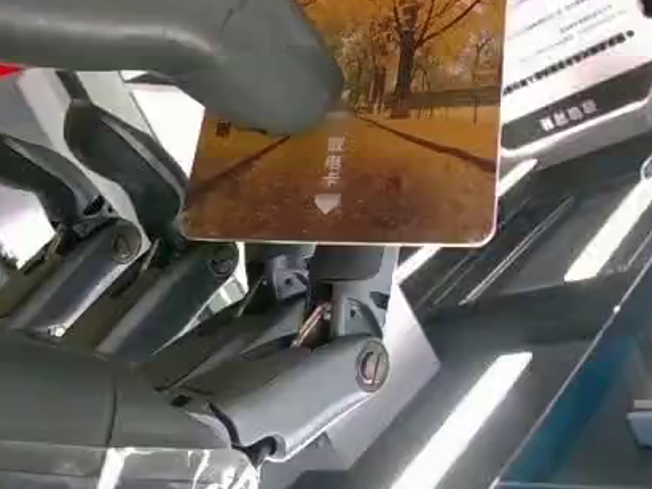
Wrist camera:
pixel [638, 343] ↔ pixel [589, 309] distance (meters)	0.6
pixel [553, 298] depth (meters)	4.1
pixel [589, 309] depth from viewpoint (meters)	3.8
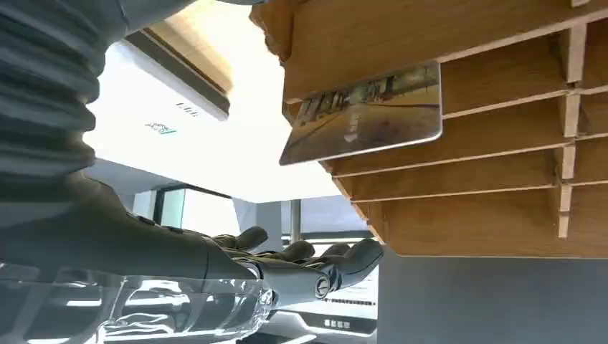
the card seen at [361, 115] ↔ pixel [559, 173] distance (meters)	0.1
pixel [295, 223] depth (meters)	2.2
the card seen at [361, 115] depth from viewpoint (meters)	0.1
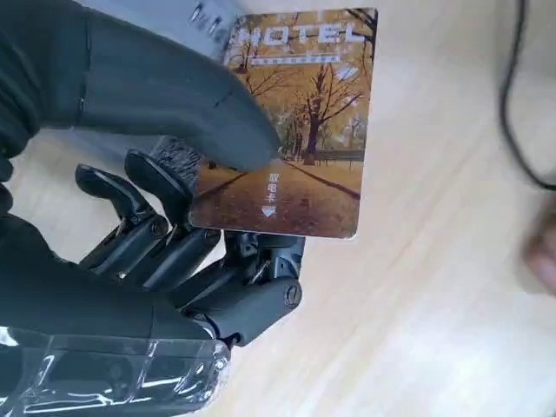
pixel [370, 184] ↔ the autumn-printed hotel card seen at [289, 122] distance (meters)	0.1
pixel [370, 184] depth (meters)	0.2
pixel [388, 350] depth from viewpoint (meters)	0.3
